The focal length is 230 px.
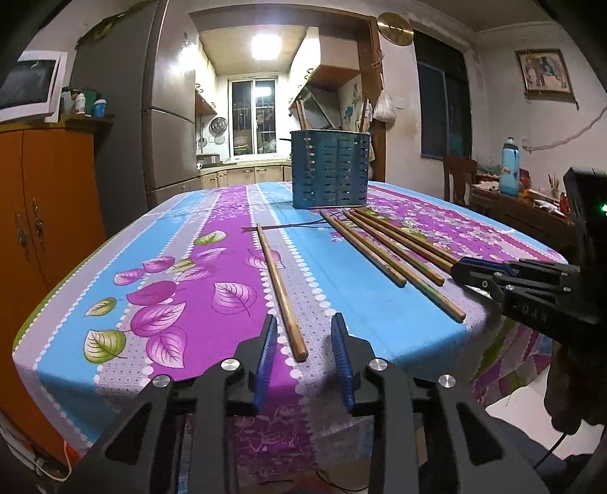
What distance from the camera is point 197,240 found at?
27.5 cm

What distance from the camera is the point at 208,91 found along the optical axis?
217.3 cm

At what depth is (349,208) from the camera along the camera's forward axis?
16.25 inches

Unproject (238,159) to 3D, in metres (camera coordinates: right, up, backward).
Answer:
(-0.995, 1.525, -3.297)

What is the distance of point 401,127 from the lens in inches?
57.73

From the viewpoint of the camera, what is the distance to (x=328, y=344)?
12.1 cm

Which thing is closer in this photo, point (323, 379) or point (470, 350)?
point (323, 379)

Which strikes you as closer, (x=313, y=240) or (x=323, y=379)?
(x=323, y=379)

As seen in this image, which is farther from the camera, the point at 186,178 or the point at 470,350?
the point at 186,178

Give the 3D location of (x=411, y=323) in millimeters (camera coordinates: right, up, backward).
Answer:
(69, -41, -132)

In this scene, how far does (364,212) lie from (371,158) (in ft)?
4.744

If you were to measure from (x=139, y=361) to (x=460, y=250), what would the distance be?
321 millimetres

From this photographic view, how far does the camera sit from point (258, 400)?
68 mm

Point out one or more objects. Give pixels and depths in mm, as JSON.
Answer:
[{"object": "single chopstick", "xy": [279, 285], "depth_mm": 174}]

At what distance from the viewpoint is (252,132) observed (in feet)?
10.793

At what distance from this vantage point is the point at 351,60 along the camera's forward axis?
142.0 cm

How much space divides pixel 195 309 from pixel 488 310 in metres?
0.216

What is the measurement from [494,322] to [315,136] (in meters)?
0.359
